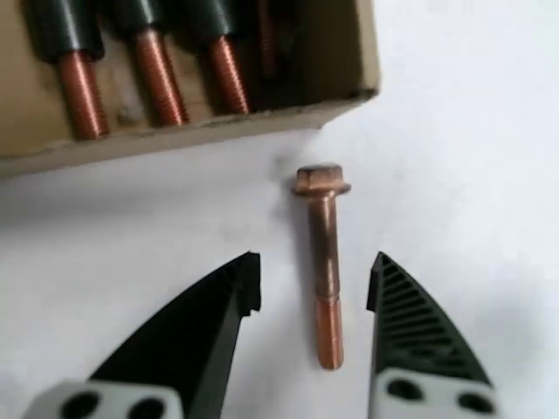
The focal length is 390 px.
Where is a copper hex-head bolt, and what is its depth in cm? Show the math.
Pixel: (324, 252)
Edge pixels: (321, 166), (321, 366)
Size in pixels = 366 - 166 = 200 px
True size ≈ 7.7 cm
Depth = focal length × true size / size in pixels = 390 × 7.7 / 200 = 15.0 cm
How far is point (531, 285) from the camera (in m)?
0.16
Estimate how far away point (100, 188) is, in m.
0.14
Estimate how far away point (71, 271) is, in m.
0.15
